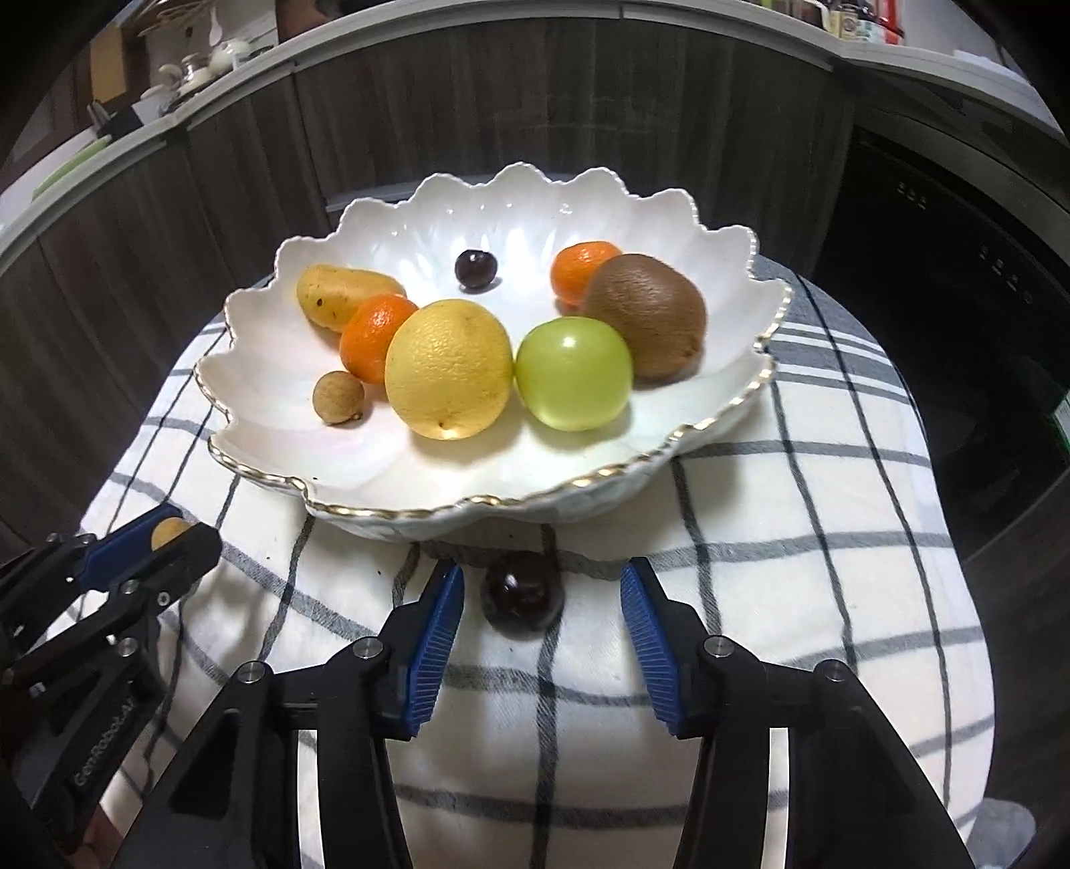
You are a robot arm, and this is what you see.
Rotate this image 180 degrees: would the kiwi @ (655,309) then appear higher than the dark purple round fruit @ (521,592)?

No.

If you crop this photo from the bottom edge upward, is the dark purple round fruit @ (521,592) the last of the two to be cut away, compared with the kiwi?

No.

